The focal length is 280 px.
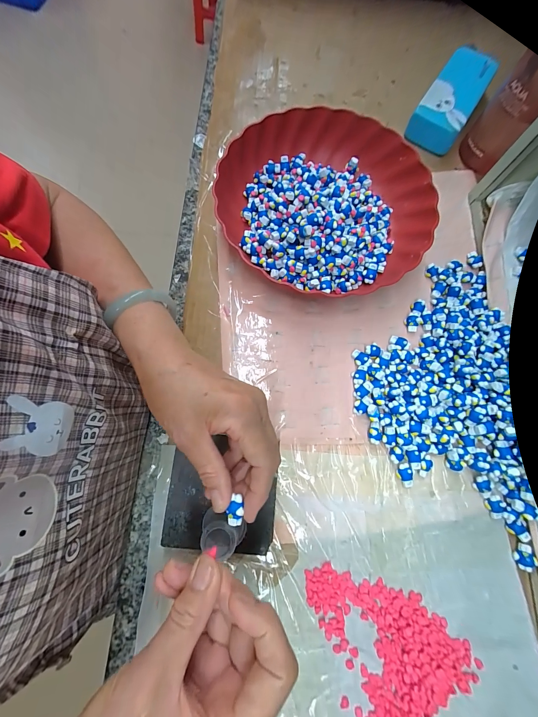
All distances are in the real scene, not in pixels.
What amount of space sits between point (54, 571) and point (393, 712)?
0.295 metres

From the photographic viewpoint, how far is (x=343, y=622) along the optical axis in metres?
0.248

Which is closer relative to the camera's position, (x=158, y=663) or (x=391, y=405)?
(x=158, y=663)

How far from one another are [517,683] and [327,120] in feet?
2.040

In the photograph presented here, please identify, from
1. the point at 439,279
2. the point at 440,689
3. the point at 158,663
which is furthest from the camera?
the point at 439,279

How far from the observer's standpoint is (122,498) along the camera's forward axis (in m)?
0.250

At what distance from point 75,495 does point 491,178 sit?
1.787ft

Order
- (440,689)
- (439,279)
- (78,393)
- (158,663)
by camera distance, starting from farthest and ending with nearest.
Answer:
1. (439,279)
2. (440,689)
3. (78,393)
4. (158,663)

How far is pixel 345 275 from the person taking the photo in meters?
0.317

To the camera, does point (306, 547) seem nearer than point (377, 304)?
Yes

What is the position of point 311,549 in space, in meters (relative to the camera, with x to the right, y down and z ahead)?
(0.040, 0.180, 0.263)

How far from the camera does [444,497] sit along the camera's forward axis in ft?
0.922

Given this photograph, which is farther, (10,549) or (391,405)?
(391,405)

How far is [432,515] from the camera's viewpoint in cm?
27.6

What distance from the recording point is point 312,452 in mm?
284

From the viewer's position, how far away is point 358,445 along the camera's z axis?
0.950 ft

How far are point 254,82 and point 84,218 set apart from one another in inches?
14.12

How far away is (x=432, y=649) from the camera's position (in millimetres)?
242

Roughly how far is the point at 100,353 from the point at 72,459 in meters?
0.074

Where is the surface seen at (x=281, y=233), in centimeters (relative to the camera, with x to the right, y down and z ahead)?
(1.5, -14.1, 31.5)

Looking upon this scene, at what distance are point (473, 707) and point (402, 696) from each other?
6.6 centimetres

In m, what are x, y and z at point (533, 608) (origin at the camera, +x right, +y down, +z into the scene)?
(0.246, 0.234, 0.260)

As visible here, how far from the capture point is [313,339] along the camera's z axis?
0.317m
